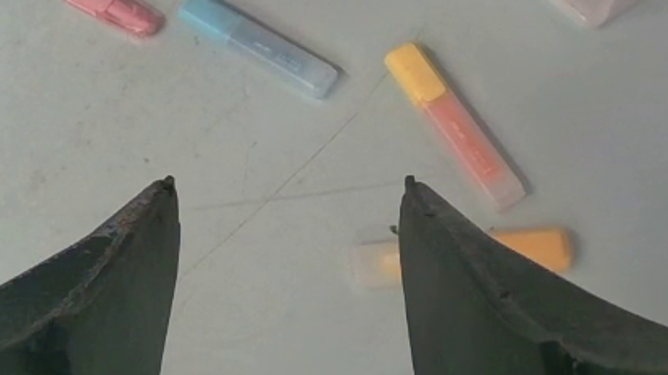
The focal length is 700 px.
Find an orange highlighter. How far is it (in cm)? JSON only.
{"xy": [434, 99], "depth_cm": 41.1}
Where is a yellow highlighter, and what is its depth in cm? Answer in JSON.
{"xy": [373, 270], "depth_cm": 38.4}
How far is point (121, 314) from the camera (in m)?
0.10
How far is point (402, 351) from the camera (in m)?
0.37
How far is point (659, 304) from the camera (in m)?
0.36
